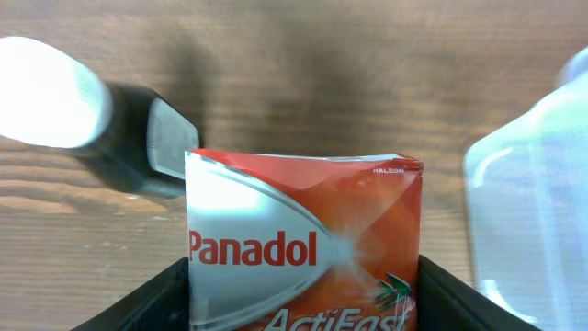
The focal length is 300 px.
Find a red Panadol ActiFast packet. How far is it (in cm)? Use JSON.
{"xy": [303, 222], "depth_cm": 7.8}
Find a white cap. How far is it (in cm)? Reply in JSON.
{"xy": [56, 101], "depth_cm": 8.8}
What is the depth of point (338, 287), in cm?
7.8
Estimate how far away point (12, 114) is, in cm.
8.6
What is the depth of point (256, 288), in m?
0.08
